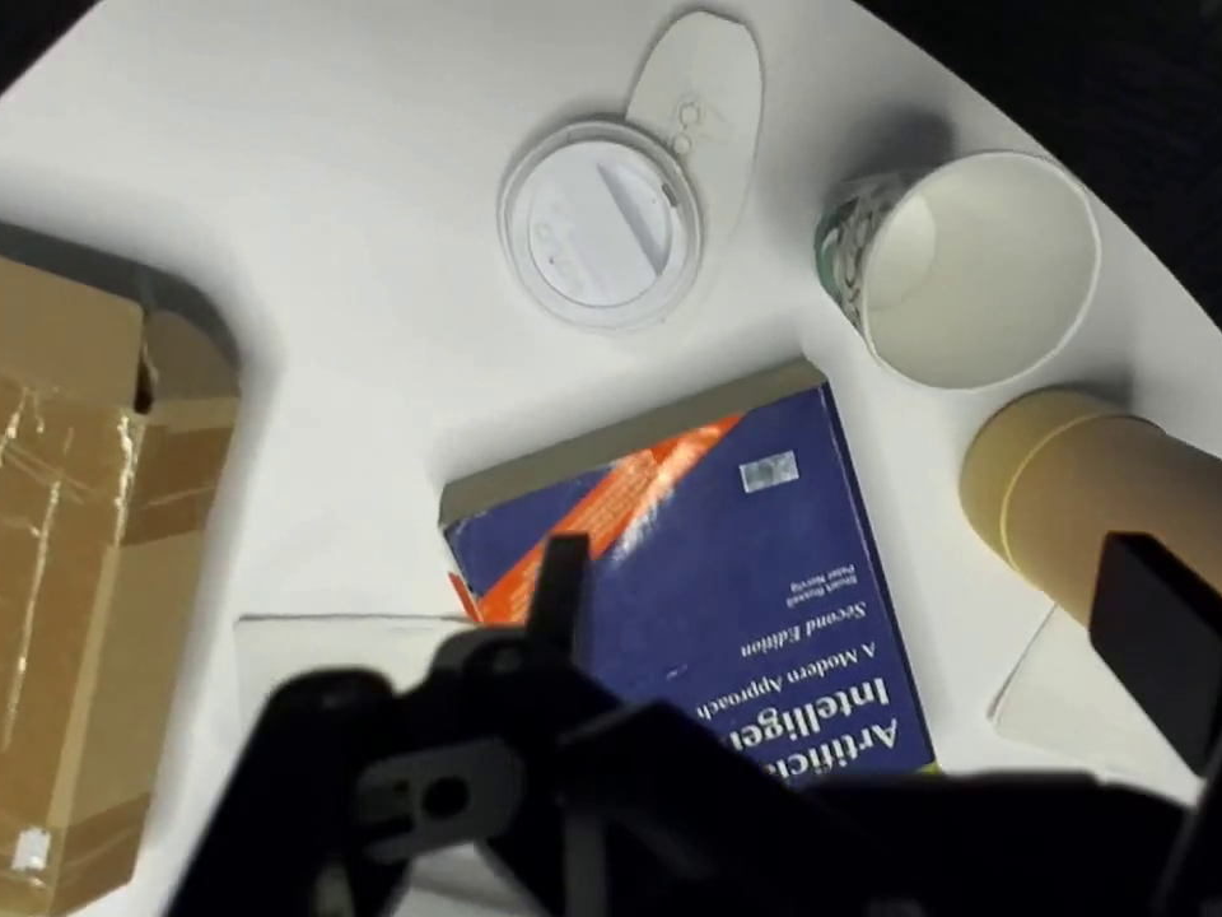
Prompt: A curtain is lowered over the photo from its top edge. Which of the lid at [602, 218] or the book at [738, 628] gets covered first?
Response: The lid

Prompt: Reading the objects left to right like words in a sentence, does the cup come before or after the book?
Response: After

Prompt: Working up from the photo's lower edge, would the cup be met sooner than the book?
Response: No

Prompt: If this image were rotated 180 degrees, on which side of the lid would the cup be, left or right?
Response: Left

